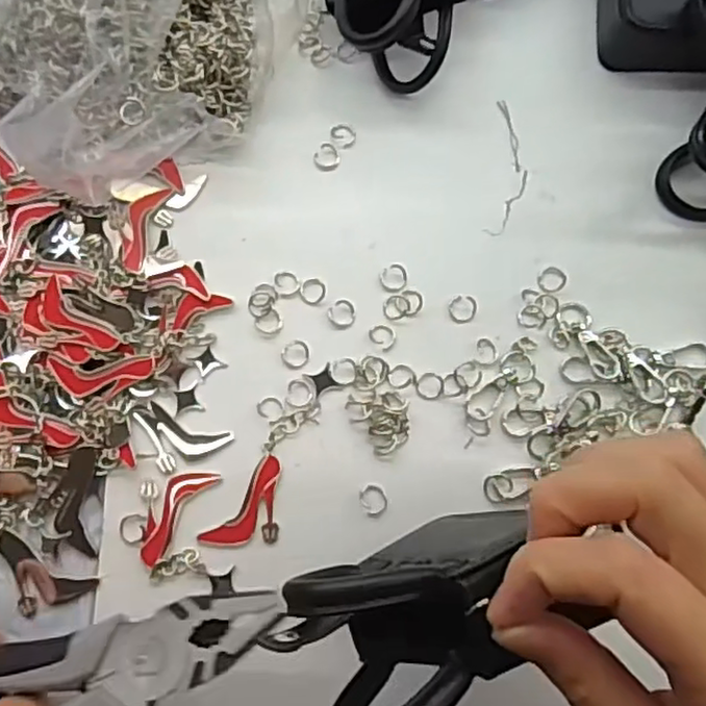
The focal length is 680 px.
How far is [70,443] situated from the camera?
0.974ft

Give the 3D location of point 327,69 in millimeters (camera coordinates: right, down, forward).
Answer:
(-13, -150, 350)

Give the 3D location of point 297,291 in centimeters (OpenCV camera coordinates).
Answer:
(-2.7, -3.0, 32.4)

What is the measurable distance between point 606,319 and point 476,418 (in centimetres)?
7.9

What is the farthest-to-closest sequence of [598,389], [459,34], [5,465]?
1. [459,34]
2. [598,389]
3. [5,465]

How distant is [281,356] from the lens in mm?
318

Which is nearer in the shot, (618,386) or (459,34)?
(618,386)

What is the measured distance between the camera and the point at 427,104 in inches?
13.77

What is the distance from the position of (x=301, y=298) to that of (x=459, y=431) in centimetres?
9.5

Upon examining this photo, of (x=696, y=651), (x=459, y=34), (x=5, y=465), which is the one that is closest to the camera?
(x=696, y=651)

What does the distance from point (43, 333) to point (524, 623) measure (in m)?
0.234

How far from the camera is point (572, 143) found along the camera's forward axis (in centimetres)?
35.2

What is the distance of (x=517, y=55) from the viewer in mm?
361

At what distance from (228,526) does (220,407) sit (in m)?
0.052

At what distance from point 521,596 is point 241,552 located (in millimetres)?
143

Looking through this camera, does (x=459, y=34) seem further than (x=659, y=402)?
Yes

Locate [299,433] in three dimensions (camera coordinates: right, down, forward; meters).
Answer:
(-0.025, 0.036, 0.311)

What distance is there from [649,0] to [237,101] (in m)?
0.209

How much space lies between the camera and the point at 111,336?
306 mm

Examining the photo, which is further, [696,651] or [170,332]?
[170,332]

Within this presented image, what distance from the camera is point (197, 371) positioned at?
1.025 feet

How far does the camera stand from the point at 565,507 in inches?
7.72

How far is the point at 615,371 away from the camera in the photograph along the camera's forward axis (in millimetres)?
324
